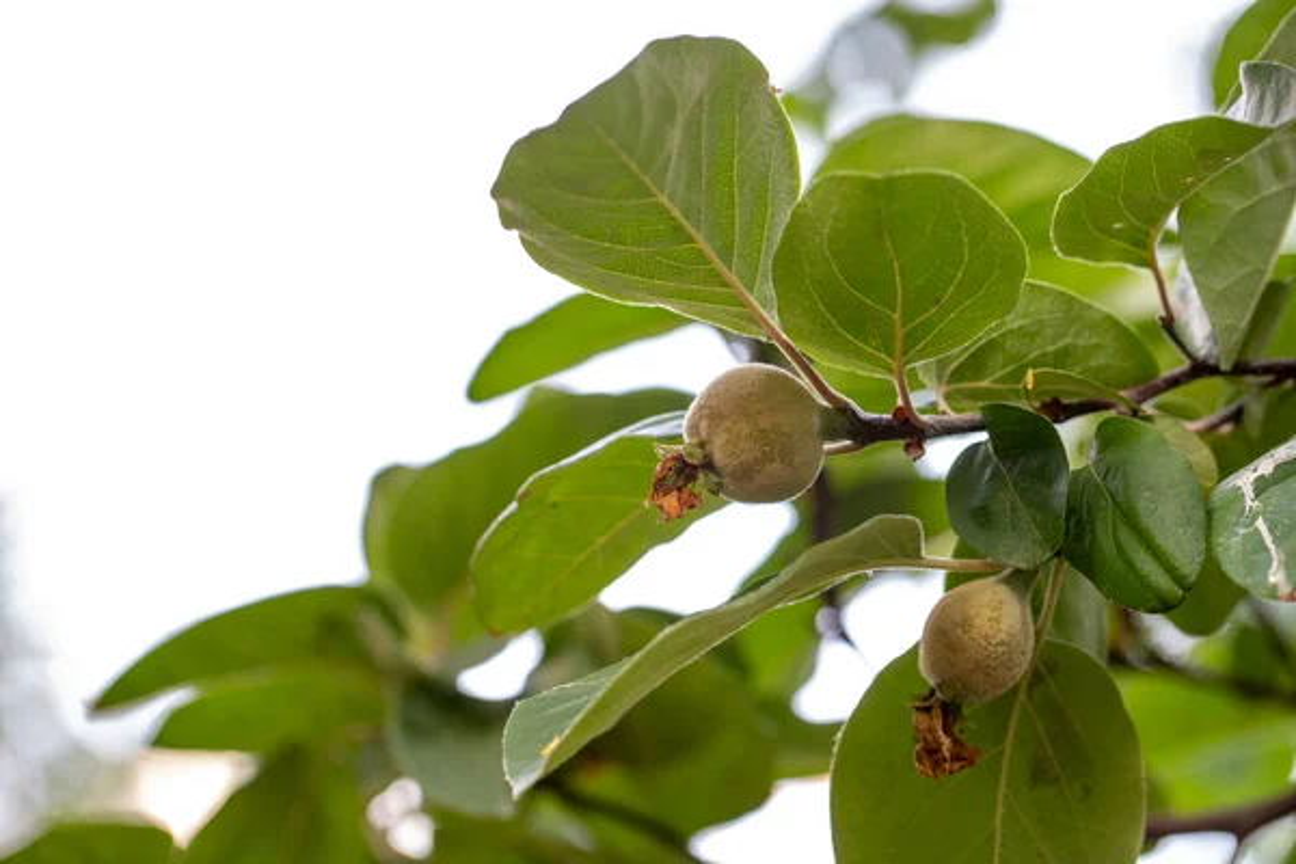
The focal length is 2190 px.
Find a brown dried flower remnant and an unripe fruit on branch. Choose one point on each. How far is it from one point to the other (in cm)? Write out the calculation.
Brown dried flower remnant: at (940, 739), depth ≈ 41.7 cm
Unripe fruit on branch: at (757, 435), depth ≈ 40.4 cm
Difference in the image plane ≈ 6.8 cm
Depth difference = 41.7 - 40.4 = 1.3 cm
Distance = √(difference in the image plane² + depth difference²) = √(6.8² + 1.3²) = 6.9 cm
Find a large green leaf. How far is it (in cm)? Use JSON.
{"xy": [685, 642], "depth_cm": 39.3}
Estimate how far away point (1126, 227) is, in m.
0.45
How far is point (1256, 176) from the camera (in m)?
0.44
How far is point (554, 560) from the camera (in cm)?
49.4
